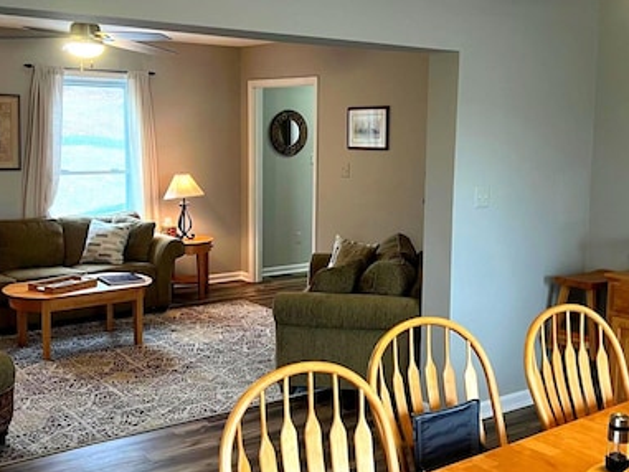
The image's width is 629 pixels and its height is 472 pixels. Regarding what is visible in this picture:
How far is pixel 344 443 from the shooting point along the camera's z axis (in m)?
1.89

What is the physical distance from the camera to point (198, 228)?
8.14 m

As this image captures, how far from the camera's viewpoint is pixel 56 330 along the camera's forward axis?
20.2 feet

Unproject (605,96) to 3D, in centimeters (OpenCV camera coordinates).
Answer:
(181, -87, 470)

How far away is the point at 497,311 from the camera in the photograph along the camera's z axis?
448cm

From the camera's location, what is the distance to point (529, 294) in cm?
462

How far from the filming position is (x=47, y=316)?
5430 mm

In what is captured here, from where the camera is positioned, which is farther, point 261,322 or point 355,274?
point 261,322

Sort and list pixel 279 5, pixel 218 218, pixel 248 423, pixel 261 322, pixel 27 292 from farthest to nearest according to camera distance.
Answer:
1. pixel 218 218
2. pixel 261 322
3. pixel 27 292
4. pixel 248 423
5. pixel 279 5

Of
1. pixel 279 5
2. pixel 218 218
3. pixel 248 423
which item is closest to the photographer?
pixel 279 5

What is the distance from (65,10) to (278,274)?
19.7 ft

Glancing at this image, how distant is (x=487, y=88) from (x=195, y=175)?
14.7 ft

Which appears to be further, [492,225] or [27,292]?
[27,292]

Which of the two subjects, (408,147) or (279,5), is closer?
(279,5)

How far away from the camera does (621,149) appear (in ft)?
15.2

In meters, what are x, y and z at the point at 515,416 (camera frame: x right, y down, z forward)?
(1.20, 1.07, 4.55)

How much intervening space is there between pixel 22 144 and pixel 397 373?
5751 mm

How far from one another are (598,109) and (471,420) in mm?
3166

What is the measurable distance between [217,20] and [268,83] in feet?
15.5

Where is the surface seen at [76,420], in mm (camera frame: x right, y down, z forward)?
(-1340, 1036, 4309)

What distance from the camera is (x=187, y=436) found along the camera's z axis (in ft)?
13.5

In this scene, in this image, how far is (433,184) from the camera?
13.9 feet

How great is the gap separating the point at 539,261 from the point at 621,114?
3.39ft
